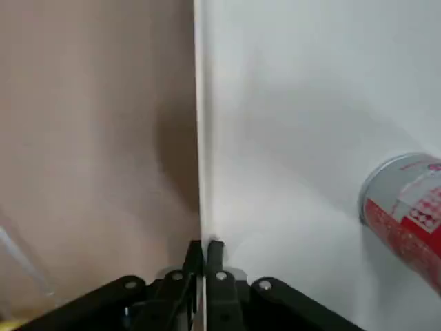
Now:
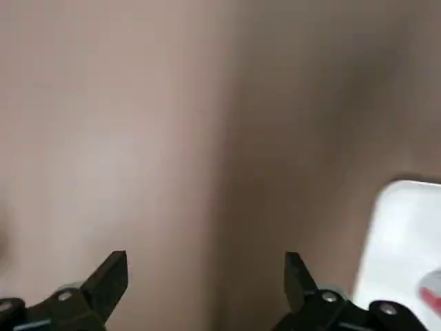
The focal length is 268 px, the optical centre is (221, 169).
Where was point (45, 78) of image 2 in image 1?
out of view
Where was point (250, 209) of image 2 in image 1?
out of view
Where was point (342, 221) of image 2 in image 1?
out of view
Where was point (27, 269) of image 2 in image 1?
out of view
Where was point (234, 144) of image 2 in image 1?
out of view
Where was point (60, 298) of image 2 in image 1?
on the gripper
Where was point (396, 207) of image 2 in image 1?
out of view
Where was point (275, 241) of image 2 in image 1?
out of view
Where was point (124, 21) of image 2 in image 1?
out of view
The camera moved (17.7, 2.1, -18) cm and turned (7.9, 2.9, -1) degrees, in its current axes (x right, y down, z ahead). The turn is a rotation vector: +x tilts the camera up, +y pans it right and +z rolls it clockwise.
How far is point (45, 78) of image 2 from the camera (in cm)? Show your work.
Match in image 1: out of view, so can't triangulate
Estimated depth ≈ 31.4 cm
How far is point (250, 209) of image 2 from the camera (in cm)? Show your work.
Match in image 1: out of view, so can't triangulate
Estimated depth ≈ 34.8 cm
